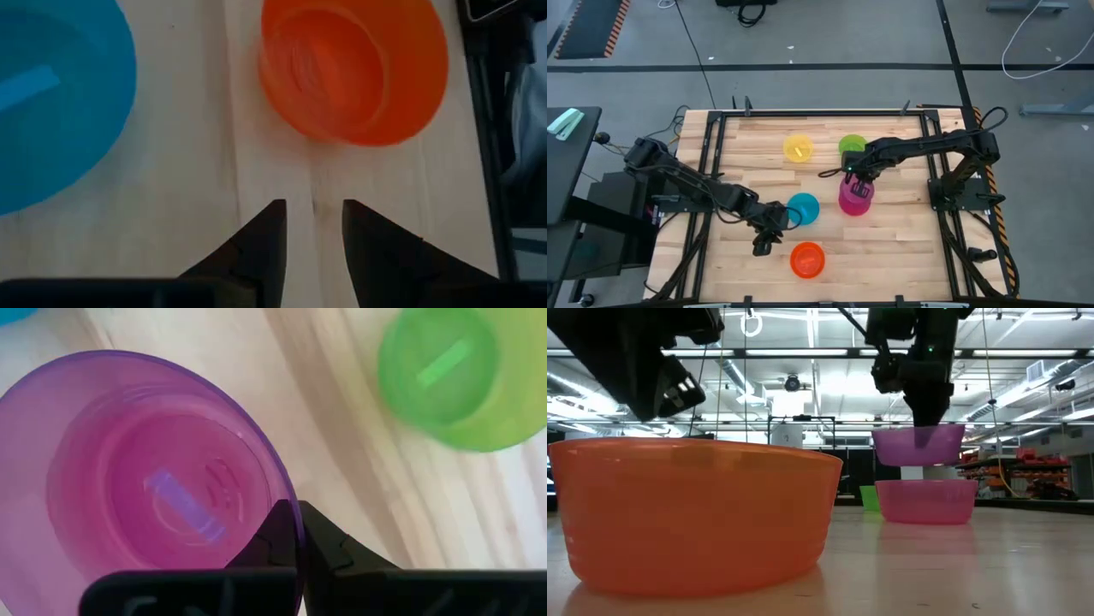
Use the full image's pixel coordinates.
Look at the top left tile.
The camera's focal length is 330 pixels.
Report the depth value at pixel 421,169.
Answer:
23.6 cm
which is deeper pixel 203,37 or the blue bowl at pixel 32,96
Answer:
Pixel 203,37
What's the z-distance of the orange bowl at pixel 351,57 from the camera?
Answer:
22.6 cm
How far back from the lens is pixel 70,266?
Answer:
16.1 cm
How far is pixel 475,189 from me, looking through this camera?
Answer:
24.9 cm
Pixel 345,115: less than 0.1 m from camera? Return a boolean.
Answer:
False
